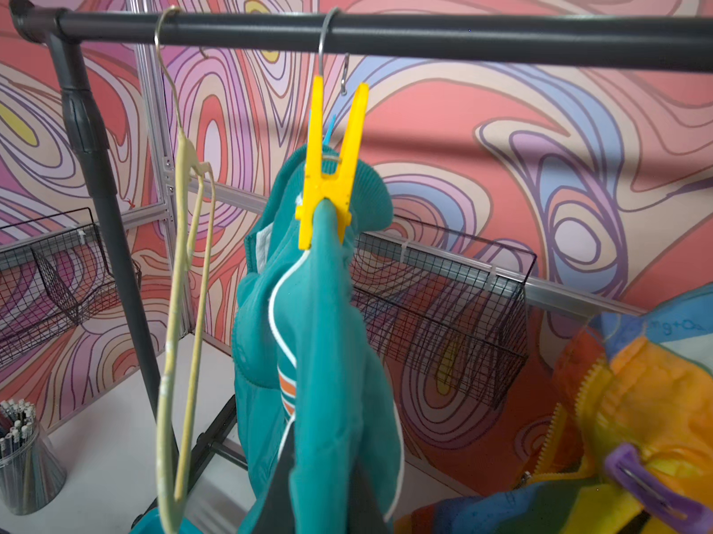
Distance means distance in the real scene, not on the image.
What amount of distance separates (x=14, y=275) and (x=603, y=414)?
81.0 centimetres

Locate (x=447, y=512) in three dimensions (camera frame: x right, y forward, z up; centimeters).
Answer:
(7.0, 24.7, -18.0)

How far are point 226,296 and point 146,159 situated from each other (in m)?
0.374

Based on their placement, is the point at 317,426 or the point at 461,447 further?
the point at 461,447

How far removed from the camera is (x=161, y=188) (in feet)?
2.279

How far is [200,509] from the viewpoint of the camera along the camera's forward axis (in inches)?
20.50

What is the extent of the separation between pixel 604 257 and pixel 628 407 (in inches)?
14.35

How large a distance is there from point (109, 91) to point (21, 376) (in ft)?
1.905

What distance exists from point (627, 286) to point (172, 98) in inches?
34.35

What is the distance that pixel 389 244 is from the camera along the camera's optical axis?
1.725 ft

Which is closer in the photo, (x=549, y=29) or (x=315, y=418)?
(x=315, y=418)

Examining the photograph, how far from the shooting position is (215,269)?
78.0 cm

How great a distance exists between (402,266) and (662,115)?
0.351m

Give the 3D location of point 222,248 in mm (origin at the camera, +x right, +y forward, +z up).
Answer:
(-354, 743, 46)

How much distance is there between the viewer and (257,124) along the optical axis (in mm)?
578

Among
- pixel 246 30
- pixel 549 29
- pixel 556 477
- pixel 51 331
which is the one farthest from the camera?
pixel 51 331

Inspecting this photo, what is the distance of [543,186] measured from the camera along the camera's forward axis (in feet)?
1.459

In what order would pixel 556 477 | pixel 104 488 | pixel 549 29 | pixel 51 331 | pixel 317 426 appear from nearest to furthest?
pixel 317 426, pixel 549 29, pixel 556 477, pixel 104 488, pixel 51 331

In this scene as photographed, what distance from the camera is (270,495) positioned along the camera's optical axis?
0.062 m

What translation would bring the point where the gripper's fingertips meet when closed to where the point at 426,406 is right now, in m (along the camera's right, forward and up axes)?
(0.156, 0.571, -0.227)

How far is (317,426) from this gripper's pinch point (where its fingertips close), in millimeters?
36

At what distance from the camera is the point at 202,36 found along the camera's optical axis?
0.198m

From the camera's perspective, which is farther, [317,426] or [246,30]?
[246,30]

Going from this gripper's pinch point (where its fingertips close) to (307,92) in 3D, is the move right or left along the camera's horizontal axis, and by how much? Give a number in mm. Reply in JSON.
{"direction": "left", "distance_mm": 76}

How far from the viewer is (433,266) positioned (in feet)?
1.667

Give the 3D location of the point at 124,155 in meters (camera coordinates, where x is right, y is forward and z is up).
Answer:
(-0.518, 0.603, 0.233)

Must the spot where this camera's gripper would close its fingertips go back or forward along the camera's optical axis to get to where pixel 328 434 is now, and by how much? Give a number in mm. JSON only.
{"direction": "back", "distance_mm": 31}
